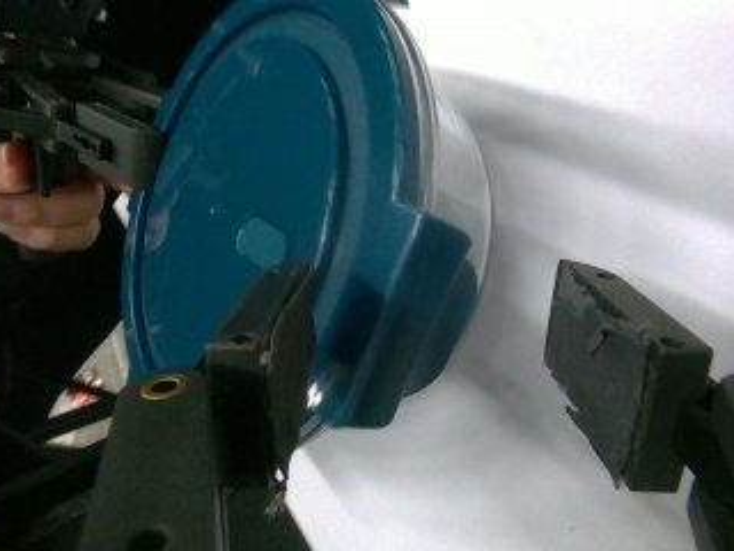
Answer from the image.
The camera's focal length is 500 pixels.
> Find the distance between pixel (184, 230) and the camera. Give it in mm. Leave out the unit.
182
> How distant is pixel (177, 109) from pixel (40, 164) (mm)? Leave out the unit.
81
> What is the distance between the camera and pixel (707, 313) (mm)? Leave out the unit.
134
> how far away is pixel (177, 109) from the camera in this shot
Give it in mm. Leave out the unit.
200
> How much distance separates the camera from pixel (409, 301) (mm)? Leave out the unit.
113
